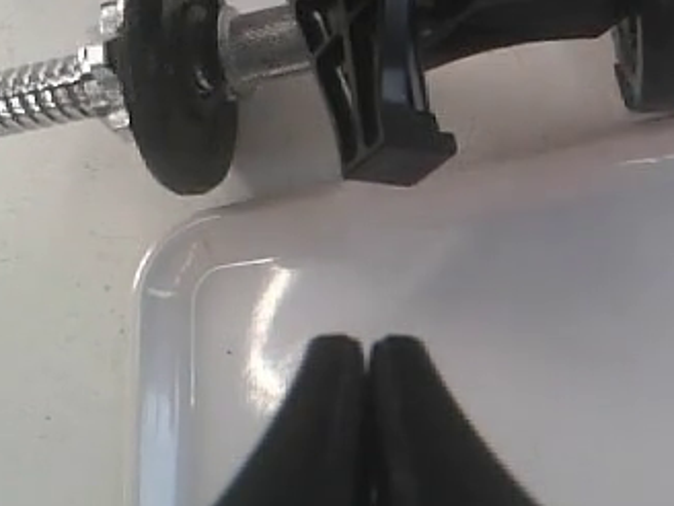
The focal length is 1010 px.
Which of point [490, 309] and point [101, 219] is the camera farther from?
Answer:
point [101, 219]
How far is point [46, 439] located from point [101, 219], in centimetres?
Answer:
around 8.9 cm
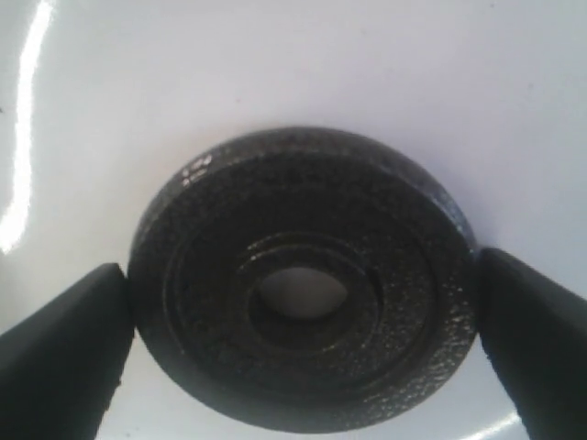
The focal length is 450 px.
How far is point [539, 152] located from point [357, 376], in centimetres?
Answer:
around 6.9 cm
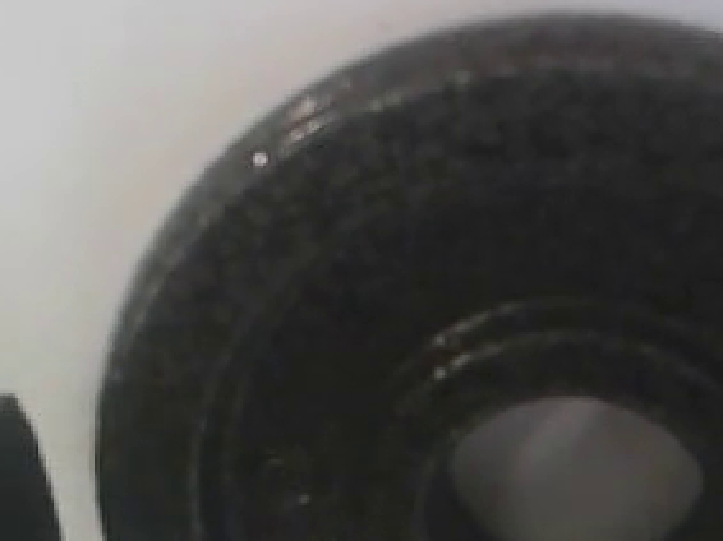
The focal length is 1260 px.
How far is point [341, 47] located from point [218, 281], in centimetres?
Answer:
around 2.4 cm
